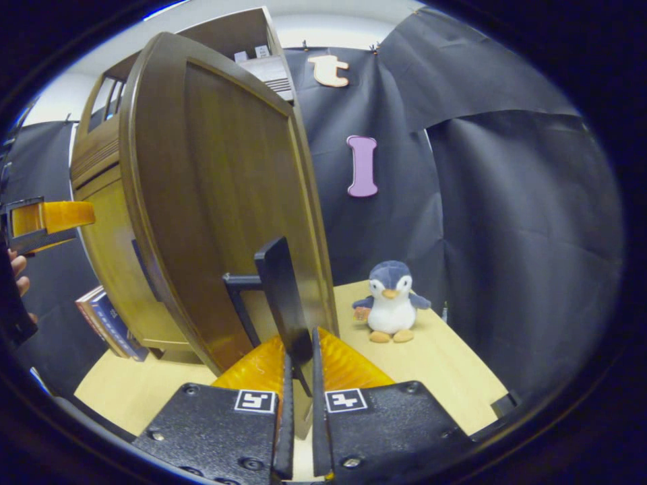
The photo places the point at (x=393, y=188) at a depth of 76 cm.
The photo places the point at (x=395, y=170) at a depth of 74 cm.
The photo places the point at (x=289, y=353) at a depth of 9 cm.
